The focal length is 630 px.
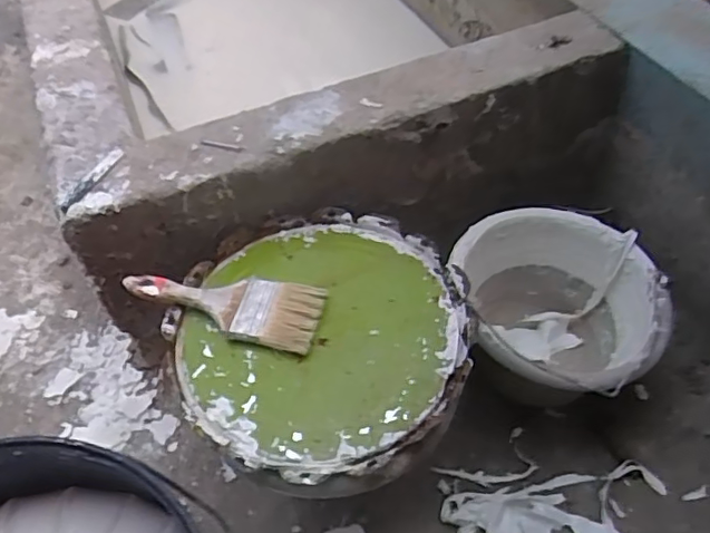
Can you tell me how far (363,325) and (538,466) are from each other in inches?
11.65

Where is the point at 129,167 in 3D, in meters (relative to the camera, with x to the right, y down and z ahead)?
(-0.244, -0.107, 0.684)

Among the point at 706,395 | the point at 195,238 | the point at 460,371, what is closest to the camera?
the point at 460,371

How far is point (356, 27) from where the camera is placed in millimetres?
1422

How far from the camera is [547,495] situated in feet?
2.379

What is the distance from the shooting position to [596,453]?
75.1 centimetres

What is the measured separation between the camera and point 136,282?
2.162 ft

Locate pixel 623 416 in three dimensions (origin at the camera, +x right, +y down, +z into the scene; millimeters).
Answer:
(330, 184, 776)

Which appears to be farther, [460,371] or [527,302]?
[527,302]

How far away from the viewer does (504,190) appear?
2.881 feet

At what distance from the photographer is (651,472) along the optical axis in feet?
2.388

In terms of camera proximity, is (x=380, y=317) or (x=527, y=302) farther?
(x=527, y=302)

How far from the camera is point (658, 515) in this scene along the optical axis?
0.711 metres

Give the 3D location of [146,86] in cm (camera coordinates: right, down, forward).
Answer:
(-38.5, -33.3, 116.8)

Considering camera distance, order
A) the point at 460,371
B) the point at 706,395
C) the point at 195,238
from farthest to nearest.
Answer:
1. the point at 706,395
2. the point at 195,238
3. the point at 460,371

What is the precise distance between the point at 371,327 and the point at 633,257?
0.347 meters

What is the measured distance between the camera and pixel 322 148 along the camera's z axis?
0.705m

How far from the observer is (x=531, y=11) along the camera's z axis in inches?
37.80

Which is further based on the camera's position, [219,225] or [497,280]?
[497,280]

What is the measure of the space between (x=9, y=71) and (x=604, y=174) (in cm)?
123.7

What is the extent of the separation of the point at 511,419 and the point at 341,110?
429mm

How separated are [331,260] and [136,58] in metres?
0.807

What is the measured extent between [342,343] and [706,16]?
627mm
